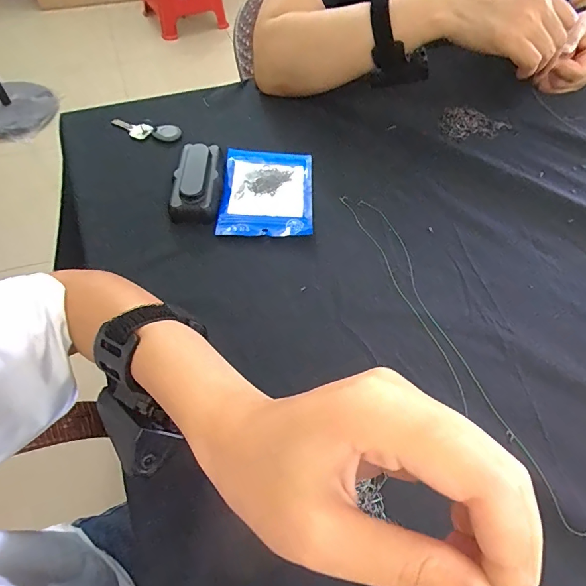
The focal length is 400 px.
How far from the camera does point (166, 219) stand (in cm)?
41.7

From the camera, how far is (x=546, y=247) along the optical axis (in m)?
0.429

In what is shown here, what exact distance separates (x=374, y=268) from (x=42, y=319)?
280 millimetres

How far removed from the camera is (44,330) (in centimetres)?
26.1

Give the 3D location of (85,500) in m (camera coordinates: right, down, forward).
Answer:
(-0.254, 0.255, 0.496)

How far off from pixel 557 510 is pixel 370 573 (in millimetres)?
245

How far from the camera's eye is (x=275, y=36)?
47.4cm

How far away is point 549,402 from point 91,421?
1.476 ft

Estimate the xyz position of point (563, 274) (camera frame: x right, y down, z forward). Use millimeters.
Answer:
(274, -18, 410)

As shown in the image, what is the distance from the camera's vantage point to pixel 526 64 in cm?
40.9

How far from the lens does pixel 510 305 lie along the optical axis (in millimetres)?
383

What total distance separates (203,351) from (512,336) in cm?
27.9

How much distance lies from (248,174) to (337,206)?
10.9 centimetres

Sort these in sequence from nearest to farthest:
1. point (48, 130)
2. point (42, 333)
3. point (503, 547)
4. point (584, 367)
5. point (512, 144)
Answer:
point (503, 547) → point (42, 333) → point (584, 367) → point (512, 144) → point (48, 130)

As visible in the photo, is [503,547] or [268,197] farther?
[268,197]

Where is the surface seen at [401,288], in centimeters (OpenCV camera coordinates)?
(10.4, -0.4, 38.9)

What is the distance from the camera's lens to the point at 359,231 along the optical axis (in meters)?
0.423

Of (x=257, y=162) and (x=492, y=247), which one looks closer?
(x=492, y=247)

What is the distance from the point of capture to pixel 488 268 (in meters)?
0.409

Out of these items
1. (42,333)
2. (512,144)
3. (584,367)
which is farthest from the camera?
(512,144)

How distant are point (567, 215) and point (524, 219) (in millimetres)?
52

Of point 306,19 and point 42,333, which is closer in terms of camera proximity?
point 42,333

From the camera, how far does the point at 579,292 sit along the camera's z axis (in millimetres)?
397
